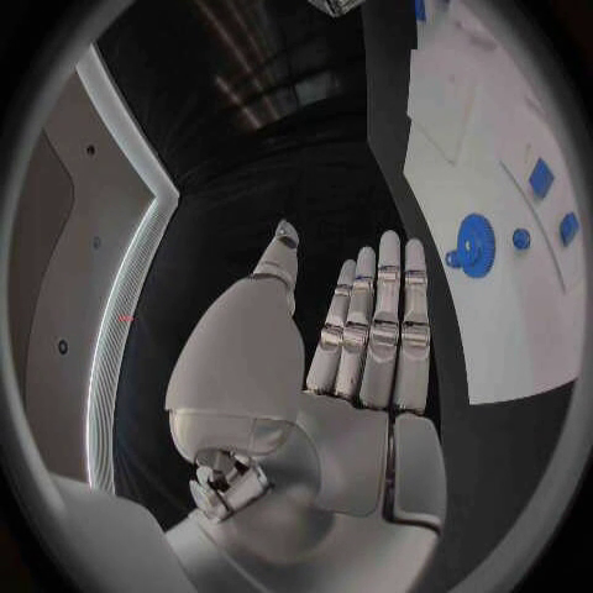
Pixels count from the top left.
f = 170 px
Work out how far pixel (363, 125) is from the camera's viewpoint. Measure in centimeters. 90.9 cm or so.
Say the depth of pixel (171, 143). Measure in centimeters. Estimated at 94.2 cm.
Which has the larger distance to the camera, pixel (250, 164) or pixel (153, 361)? Pixel (250, 164), by depth.
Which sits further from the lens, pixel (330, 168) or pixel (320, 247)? It's pixel (330, 168).
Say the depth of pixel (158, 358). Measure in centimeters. About 78.8 cm.
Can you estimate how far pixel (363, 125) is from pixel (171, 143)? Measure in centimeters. It comes to 153.2 cm.
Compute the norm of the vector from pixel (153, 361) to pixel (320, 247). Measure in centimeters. Around 112.5 cm.
